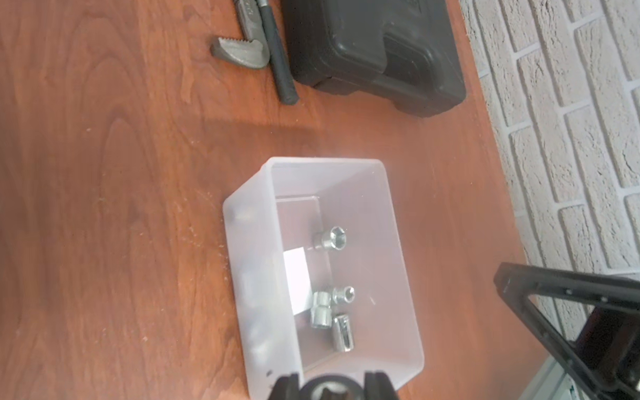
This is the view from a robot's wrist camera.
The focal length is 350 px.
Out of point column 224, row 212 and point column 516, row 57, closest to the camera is point column 224, row 212.
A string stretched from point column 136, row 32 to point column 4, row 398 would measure 20 centimeters.
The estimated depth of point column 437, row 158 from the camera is 47 centimeters.
